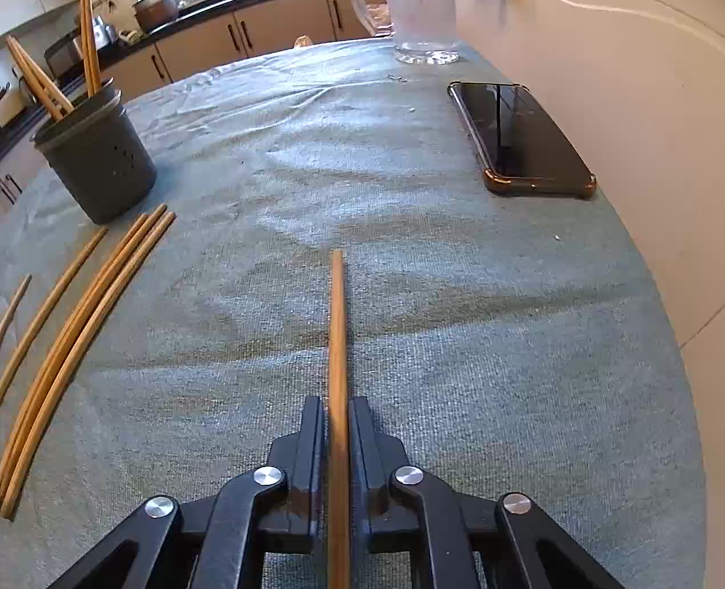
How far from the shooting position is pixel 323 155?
233mm

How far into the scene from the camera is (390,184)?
206mm

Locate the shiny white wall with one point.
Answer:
(622, 93)

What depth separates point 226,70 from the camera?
420 mm

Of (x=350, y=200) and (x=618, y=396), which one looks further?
(x=350, y=200)

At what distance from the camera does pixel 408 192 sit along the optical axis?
200mm

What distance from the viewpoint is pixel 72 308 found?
7.12 inches

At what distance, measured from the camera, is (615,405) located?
4.54 inches

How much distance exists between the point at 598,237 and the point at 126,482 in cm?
27.6

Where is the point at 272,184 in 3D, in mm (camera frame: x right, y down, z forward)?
(-59, -74, 219)

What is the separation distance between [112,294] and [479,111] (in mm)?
295

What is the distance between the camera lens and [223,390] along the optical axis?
5.46 inches

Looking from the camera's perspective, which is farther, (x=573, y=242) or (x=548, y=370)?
(x=573, y=242)

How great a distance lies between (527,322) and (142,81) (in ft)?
5.729

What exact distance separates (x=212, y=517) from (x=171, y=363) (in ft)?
0.364

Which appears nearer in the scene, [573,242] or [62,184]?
[573,242]

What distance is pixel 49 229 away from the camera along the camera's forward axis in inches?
9.83

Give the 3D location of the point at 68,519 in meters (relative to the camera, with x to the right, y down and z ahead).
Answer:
(-0.145, 0.111, 0.099)

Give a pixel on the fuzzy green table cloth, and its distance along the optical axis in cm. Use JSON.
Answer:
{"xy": [451, 321], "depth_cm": 14.8}
